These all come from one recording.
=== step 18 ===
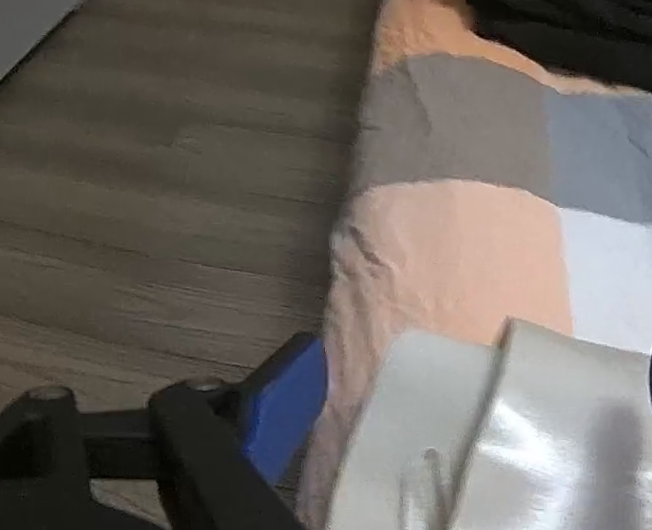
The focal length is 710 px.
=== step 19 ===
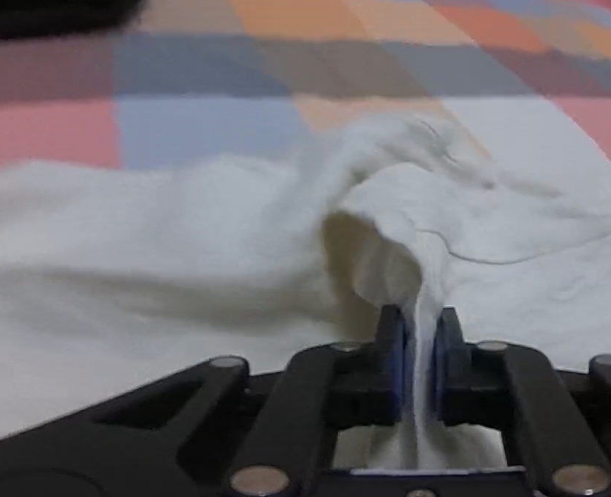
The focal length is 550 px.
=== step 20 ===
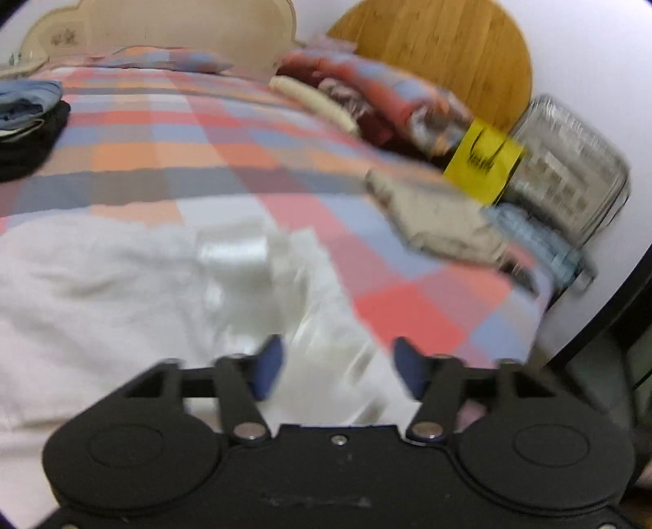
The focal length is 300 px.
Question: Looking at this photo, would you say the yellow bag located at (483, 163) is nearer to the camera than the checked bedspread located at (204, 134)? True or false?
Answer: false

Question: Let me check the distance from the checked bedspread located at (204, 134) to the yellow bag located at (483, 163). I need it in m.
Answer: 0.89

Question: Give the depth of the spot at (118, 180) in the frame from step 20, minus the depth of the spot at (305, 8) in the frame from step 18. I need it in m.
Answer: -0.85

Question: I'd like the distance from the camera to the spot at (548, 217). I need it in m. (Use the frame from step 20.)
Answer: 0.95

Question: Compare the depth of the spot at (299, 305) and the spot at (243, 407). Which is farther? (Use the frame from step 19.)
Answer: spot at (299, 305)

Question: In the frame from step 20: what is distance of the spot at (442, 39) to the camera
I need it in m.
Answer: 1.11

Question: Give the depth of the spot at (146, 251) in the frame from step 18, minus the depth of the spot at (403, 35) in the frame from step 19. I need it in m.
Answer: 0.34

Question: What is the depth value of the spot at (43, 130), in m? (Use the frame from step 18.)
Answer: 0.89

